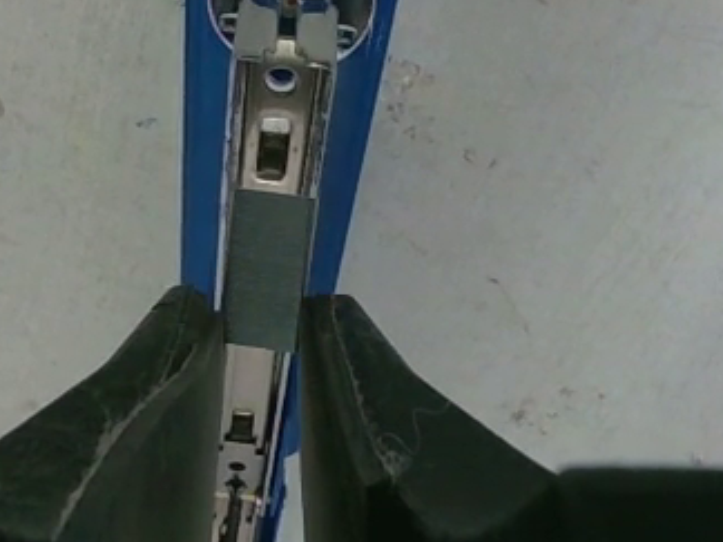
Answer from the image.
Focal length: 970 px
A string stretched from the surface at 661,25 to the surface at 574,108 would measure 0.022 m.
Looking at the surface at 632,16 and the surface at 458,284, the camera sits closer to the surface at 632,16.
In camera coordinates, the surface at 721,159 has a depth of 0.199 m.
